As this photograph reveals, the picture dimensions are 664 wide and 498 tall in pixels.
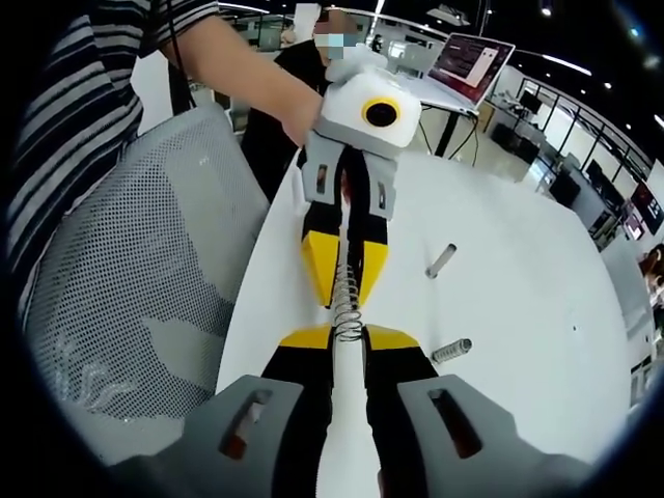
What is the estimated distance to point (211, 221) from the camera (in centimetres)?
21.9

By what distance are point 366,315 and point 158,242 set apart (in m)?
0.231

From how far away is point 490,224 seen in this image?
40.9cm

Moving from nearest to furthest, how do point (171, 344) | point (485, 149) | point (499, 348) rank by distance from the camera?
1. point (171, 344)
2. point (499, 348)
3. point (485, 149)

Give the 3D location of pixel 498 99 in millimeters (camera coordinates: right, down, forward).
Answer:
(3237, -2920, 2933)

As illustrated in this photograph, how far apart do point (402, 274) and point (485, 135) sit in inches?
188.13

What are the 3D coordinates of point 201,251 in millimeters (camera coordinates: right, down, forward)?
(-152, 12, 205)

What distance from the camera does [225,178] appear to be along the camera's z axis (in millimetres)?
238

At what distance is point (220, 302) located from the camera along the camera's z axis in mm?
223

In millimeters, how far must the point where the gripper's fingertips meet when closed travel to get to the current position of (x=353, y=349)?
95

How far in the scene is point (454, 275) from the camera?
0.296 m

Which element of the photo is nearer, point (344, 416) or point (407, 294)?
point (344, 416)

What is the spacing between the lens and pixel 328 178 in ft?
0.510

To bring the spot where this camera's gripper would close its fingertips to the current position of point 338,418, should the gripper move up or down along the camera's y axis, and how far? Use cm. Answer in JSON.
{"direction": "down", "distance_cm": 10.2}

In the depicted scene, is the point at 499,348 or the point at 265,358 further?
the point at 499,348

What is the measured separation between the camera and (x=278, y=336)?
20.2 centimetres

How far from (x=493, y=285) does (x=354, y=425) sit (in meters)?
0.295

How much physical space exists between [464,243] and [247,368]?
377 millimetres

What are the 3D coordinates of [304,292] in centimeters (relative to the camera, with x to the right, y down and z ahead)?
(-4.2, 5.8, 24.2)

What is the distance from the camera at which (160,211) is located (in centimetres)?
15.5

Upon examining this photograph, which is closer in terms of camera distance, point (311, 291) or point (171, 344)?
point (171, 344)

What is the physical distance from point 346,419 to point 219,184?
0.287m

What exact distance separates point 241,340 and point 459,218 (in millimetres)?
424

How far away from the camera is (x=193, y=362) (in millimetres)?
167

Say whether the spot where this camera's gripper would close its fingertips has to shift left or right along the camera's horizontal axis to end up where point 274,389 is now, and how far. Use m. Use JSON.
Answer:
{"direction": "left", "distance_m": 0.025}

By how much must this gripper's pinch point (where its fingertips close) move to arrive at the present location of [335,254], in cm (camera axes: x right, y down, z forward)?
(-0.8, -5.2, 2.2)

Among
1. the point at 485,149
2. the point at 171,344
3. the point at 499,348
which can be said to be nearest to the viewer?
the point at 171,344
